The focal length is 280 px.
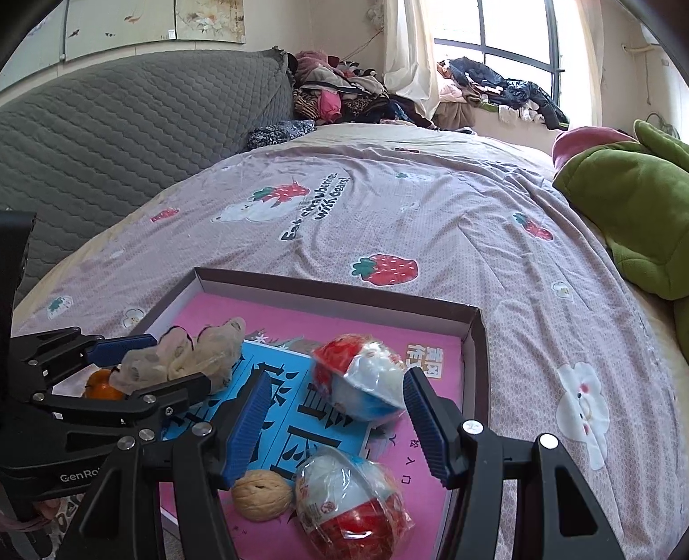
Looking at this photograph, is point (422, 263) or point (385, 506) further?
point (422, 263)

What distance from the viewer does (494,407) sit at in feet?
0.545

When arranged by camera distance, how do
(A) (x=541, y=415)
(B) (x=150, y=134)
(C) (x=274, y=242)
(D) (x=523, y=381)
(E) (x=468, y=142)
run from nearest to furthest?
(A) (x=541, y=415) < (D) (x=523, y=381) < (C) (x=274, y=242) < (B) (x=150, y=134) < (E) (x=468, y=142)

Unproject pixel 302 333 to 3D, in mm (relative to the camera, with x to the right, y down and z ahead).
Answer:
(-37, 47, 235)

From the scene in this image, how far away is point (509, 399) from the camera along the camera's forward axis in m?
0.169

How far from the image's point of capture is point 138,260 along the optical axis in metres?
0.366

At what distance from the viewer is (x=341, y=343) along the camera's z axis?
0.163 meters

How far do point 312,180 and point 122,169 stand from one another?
622 millimetres

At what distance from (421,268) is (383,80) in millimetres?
2207

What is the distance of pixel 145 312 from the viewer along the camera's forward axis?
0.874 ft

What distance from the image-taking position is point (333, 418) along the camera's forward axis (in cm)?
17.1

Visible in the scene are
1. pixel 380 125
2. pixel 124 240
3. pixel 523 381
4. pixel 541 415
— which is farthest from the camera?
pixel 380 125

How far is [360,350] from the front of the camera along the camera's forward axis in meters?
0.157

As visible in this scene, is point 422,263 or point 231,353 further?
point 422,263

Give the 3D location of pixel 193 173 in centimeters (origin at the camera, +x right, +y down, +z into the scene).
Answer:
(-55.7, -41.1, 86.5)

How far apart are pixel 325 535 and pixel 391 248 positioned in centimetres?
30.5

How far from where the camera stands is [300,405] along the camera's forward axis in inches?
7.05

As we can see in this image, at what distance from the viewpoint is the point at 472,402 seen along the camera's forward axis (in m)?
0.160

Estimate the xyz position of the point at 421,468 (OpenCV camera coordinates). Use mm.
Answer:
(48, 114, 136)

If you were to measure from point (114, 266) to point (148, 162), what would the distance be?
0.532 metres

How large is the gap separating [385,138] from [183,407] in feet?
3.673

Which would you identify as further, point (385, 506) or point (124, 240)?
point (124, 240)

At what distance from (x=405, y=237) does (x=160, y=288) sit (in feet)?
1.061
